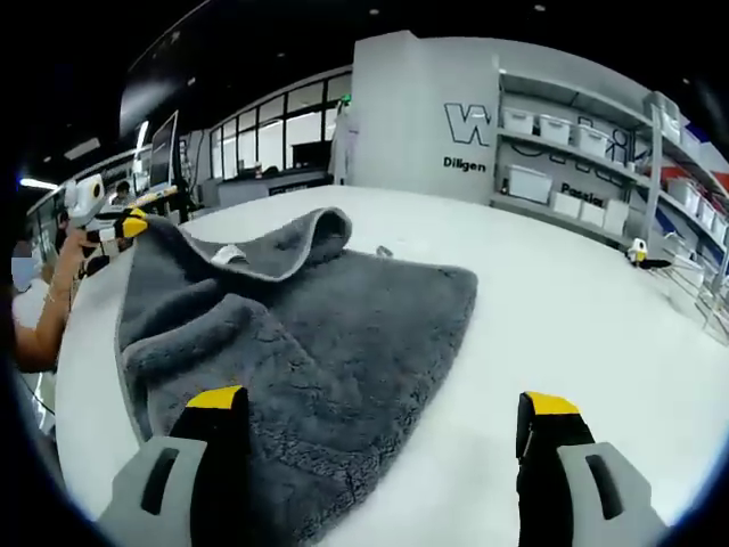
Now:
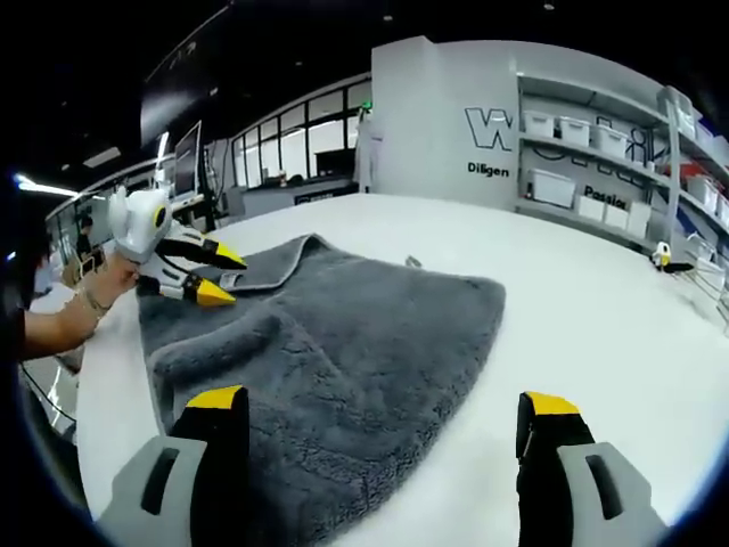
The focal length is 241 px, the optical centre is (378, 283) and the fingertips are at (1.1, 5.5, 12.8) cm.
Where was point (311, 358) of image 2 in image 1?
[284, 347]
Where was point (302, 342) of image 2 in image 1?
[274, 331]
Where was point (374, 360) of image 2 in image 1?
[347, 348]
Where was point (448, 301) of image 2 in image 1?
[420, 289]
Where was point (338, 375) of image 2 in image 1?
[312, 363]
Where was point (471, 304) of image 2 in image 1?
[443, 292]
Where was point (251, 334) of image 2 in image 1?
[223, 325]
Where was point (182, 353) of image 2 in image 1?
[154, 348]
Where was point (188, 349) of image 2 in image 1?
[160, 343]
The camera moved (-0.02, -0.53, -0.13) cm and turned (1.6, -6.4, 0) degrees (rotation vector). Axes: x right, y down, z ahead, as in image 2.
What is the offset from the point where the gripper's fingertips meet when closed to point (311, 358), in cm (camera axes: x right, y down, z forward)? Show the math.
In image 1: (284, 347)
Lens distortion: small
With the camera's turn undone = (284, 347) rotated by (-1.6, 6.4, 0) degrees = (313, 352)
Parallax in y = 352 - 358 = -6 px, too small to triangulate
Estimated depth: about 17.4 cm
Right of the camera: about -5.1 cm
Down from the camera: about 5.7 cm
From the fingertips = (right, down, depth) - fingertips = (-5.1, 5.7, 17.4) - (1.1, 5.5, 12.8) = (-6.2, 0.2, 4.6) cm
Between the fingers? no
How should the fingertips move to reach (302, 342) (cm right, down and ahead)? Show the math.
In image 1: (274, 331)
Lens distortion: small
With the camera's turn undone = (274, 331) rotated by (-1.6, 6.4, 0) degrees = (304, 336)
Parallax in y = 336 - 342 = -6 px, too small to triangulate
Estimated depth: about 18.4 cm
Right of the camera: about -6.1 cm
Down from the camera: about 4.7 cm
From the fingertips = (right, down, depth) - fingertips = (-6.1, 4.7, 18.4) - (1.1, 5.5, 12.8) = (-7.2, -0.8, 5.6) cm
Between the fingers? no
